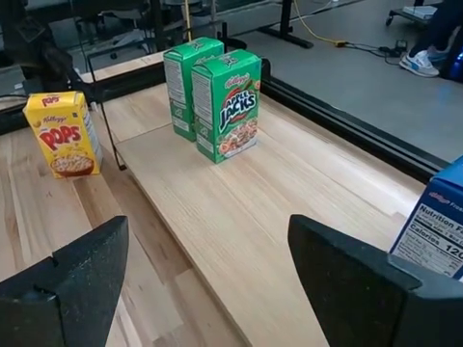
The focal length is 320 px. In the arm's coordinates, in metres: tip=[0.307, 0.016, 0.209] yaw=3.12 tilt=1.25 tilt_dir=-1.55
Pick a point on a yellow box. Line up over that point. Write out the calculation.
Yellow box: at (57, 115)
Spot straight below the gripper: below the image
Gap right in the image ~ -0.200 m
Gap up in the image ~ 0.308 m
Image right, in the arm's axes = (cos(yaw), sin(yaw)) = (cos(3.12), sin(3.12)) = (-1.000, 0.022)
Image up, in the arm's axes = (-sin(yaw), cos(yaw)) = (-0.022, -1.000)
Move = gap right * image right + gap up * image up = -0.200 * (-1.000, 0.022) + 0.308 * (-0.022, -1.000) = (0.193, -0.312) m
New position = tip + move = (0.307, 0.016) + (0.193, -0.312) = (0.500, -0.296) m
Length of the move = sqrt(0.193**2 + (-0.312)**2) = 0.367 m
Lined up already (within 0.02 m)? 0.367 >= 0.02, so no
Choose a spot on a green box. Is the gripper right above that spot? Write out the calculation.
Green box: at (194, 52)
Spot straight below the gripper: below the image
Gap right in the image ~ -0.007 m
Gap up in the image ~ 0.326 m
Image right, in the arm's axes = (cos(yaw), sin(yaw)) = (cos(3.12), sin(3.12)) = (-1.000, 0.022)
Image up, in the arm's axes = (-sin(yaw), cos(yaw)) = (-0.022, -1.000)
Move = gap right * image right + gap up * image up = -0.007 * (-1.000, 0.022) + 0.326 * (-0.022, -1.000) = (0.000, -0.326) m
New position = tip + move = (0.307, 0.016) + (0.000, -0.326) = (0.307, -0.310) m
Length of the move = sqrt(0.000**2 + (-0.326)**2) = 0.326 m
Lined up (within 0.02 m)? 0.326 >= 0.02, so no
